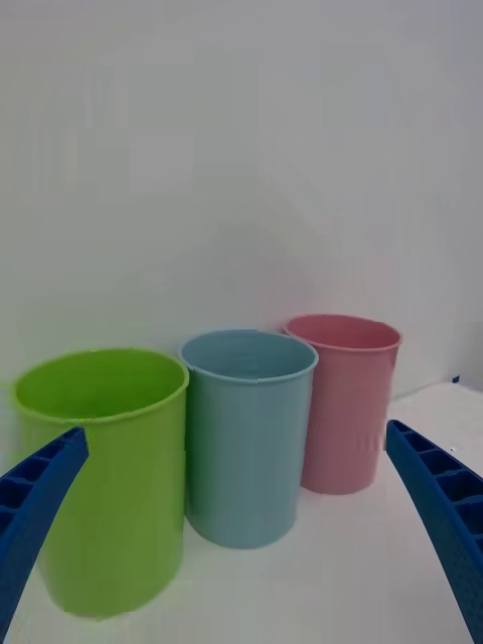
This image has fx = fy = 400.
I need to know which of the spot at pixel (144, 301) and the spot at pixel (268, 419) is farther from the camera.
the spot at pixel (144, 301)
I need to know: is the spot at pixel (44, 145) over 0.5 m from the camera?
nope
From the camera's point of view, is the spot at pixel (64, 42) or the spot at pixel (445, 190) farther away?
the spot at pixel (445, 190)
Which has more distance from the camera: the spot at pixel (219, 479) or the spot at pixel (339, 522)?
the spot at pixel (339, 522)
Not the pixel distance, the real one: how far is the spot at pixel (44, 145) from the spot at pixel (64, 42) in m?
approximately 0.098 m
